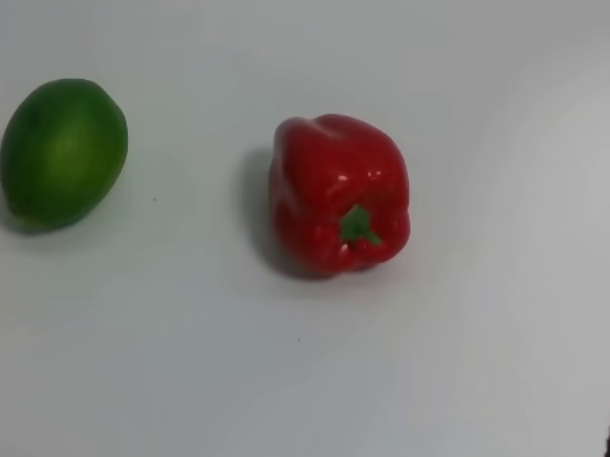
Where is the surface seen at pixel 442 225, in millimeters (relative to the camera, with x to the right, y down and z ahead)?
(77, -2, 482)

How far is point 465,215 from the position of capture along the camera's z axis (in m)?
0.488

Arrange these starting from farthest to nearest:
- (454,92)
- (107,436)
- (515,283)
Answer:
(454,92) → (515,283) → (107,436)

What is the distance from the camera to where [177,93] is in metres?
0.528

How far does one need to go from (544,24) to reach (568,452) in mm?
316

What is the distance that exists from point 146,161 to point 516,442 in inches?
9.92

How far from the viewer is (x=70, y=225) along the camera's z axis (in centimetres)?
45.9

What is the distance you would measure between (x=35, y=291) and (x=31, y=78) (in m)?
0.160

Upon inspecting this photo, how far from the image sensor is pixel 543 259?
47.3 centimetres

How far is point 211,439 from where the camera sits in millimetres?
393

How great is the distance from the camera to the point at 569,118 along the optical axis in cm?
54.3

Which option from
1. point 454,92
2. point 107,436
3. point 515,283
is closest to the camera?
point 107,436

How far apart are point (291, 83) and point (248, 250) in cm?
13.6

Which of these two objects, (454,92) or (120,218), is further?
(454,92)

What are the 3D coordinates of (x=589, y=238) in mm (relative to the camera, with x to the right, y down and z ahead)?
(159, 5, 485)

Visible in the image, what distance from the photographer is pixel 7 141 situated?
435 millimetres

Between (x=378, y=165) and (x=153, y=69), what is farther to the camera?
(x=153, y=69)

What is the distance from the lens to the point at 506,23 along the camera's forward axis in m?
0.596

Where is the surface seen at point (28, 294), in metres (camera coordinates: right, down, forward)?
(-0.141, 0.034, 0.430)

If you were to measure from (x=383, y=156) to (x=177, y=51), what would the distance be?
189 mm

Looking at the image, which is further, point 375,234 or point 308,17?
point 308,17

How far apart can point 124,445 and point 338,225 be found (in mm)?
146

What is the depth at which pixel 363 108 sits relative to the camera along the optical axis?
1.752ft
